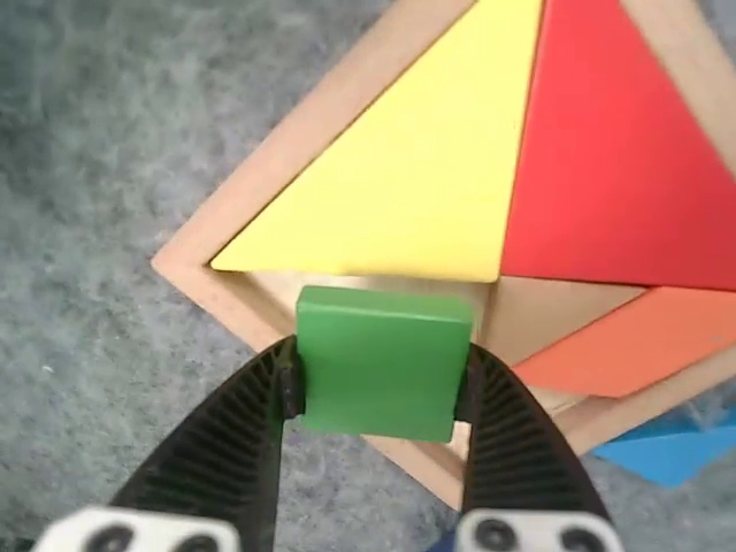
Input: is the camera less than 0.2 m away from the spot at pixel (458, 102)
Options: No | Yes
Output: Yes
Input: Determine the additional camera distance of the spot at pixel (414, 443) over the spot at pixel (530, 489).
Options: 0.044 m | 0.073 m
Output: 0.073 m
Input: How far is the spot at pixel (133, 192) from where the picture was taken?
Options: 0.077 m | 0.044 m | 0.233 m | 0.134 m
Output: 0.134 m
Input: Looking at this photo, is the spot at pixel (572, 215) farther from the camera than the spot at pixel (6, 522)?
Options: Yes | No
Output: No
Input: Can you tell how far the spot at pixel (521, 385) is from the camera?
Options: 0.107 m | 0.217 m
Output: 0.107 m
